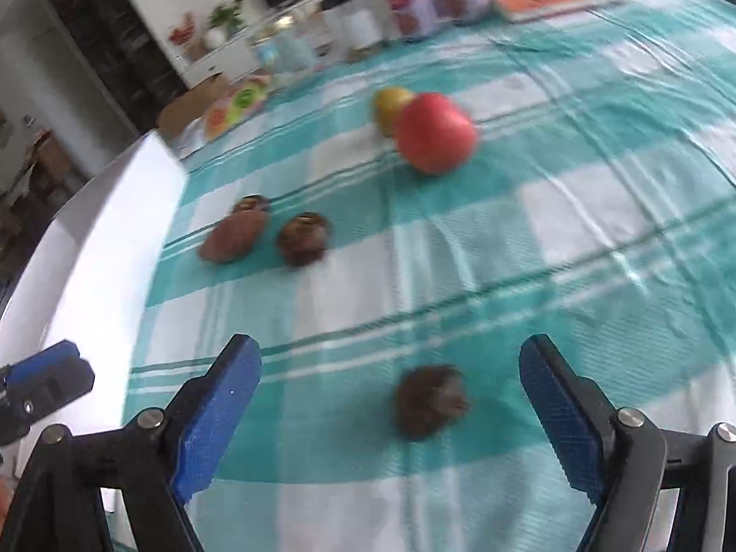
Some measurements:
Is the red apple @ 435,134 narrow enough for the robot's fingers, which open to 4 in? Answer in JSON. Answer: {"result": true}
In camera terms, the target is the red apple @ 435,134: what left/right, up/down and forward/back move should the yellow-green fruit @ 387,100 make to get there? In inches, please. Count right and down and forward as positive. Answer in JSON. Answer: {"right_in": 1, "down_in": 2, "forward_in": -3}
